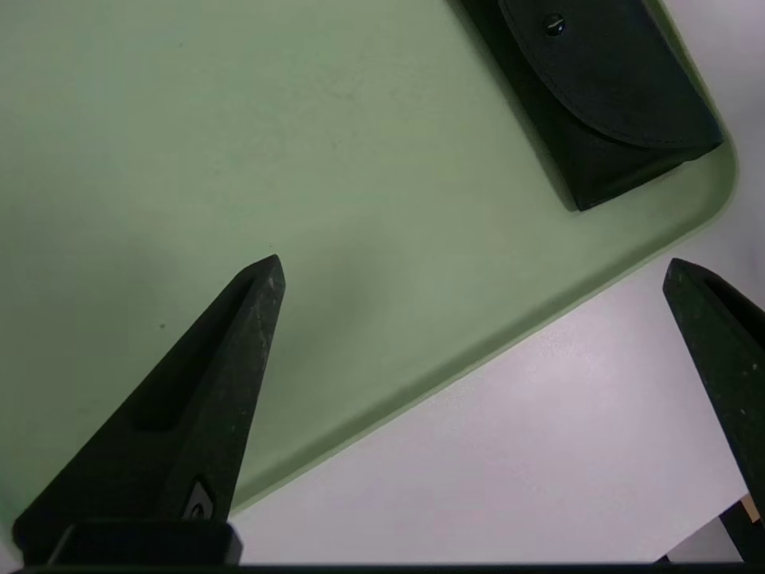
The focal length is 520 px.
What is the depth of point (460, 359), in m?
0.251
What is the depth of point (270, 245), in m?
0.237
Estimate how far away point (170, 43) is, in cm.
23.2
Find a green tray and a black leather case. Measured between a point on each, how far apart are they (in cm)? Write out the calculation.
Green tray: pixel (169, 140), depth ≈ 23.0 cm
Black leather case: pixel (622, 118), depth ≈ 23.6 cm
Gap across the image ≈ 20.7 cm
Depth gap = 23.6 - 23.0 = 0.6 cm
Distance = √(gap across the image² + depth gap²) = √(20.7² + 0.6²) = 20.7 cm
